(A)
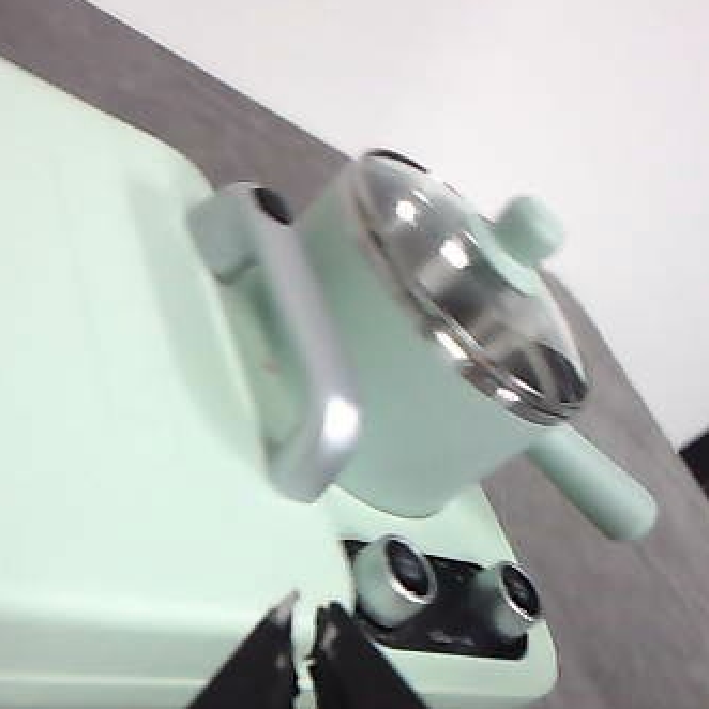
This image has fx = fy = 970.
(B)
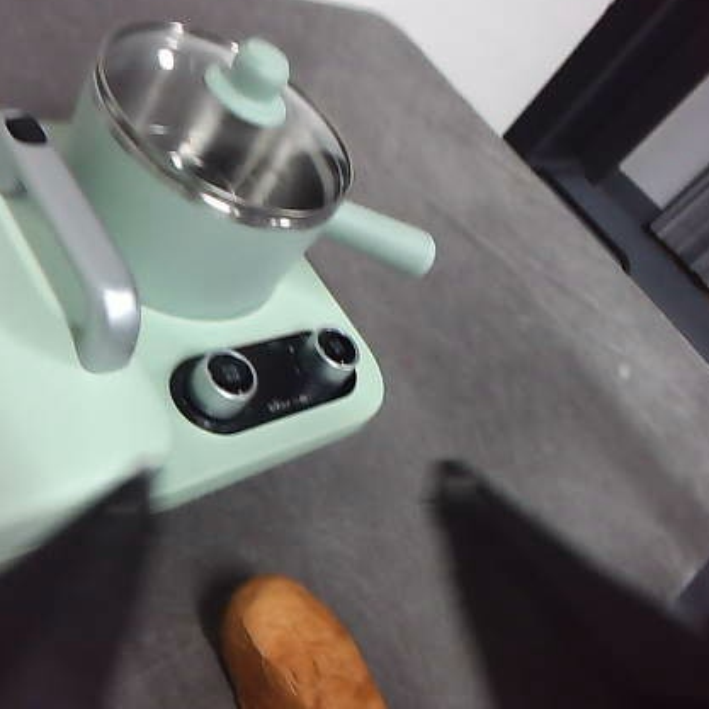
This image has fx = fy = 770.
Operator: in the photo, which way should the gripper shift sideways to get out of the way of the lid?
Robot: right
